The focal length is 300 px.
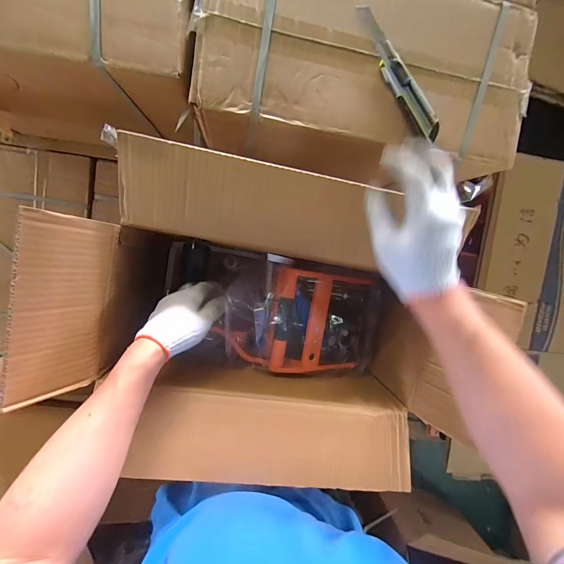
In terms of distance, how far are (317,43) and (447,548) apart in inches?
56.05

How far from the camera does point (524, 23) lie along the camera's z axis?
1.576 ft

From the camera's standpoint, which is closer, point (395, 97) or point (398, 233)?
point (398, 233)

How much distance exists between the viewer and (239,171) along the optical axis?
0.403 meters

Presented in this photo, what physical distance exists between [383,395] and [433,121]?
0.463 meters

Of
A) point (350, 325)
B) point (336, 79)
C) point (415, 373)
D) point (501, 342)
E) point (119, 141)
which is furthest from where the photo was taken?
point (350, 325)

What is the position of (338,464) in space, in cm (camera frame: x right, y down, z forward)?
(8.9, 28.8, 46.7)

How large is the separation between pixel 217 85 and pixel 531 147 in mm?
1447

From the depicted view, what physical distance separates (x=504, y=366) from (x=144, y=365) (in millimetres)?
403

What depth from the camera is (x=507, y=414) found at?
0.282 meters

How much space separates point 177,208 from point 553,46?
5.781ft

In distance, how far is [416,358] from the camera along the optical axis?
1.717 ft

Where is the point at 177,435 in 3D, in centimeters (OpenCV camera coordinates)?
(-16.1, 23.8, 46.1)

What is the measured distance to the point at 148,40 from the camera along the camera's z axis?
0.417m

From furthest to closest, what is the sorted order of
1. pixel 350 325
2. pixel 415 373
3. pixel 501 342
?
pixel 350 325, pixel 415 373, pixel 501 342

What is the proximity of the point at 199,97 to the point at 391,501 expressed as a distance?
1.765 meters

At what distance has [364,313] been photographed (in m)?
0.690

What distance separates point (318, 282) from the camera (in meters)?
0.556

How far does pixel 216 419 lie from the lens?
493mm

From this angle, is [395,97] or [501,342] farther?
[395,97]

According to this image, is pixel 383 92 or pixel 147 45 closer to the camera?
pixel 147 45

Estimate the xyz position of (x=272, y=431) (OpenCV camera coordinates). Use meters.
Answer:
(-0.016, 0.250, 0.500)

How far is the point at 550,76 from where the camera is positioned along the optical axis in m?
1.311
